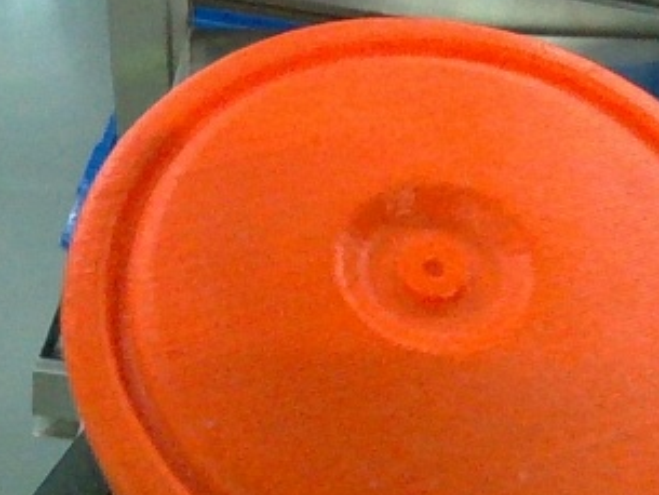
As for the surface at (x=197, y=50) and the surface at (x=521, y=416), the farther away is the surface at (x=197, y=50).
Measured from the camera, the capacitor near (x=437, y=370) is 0.06 m away.
Measured point to point, the surface at (x=521, y=416) and the surface at (x=197, y=50) are 0.61 m apart.
The actual distance between the capacitor near (x=437, y=370) and the surface at (x=294, y=333) is close to 0.01 m.
The segment joining the surface at (x=338, y=61) and the surface at (x=616, y=416) has a length of 0.03 m.
Looking through the camera, the surface at (x=294, y=333) is about 0.06 m away.
distance from the surface at (x=515, y=109) to the surface at (x=593, y=243) is roughly 0.01 m
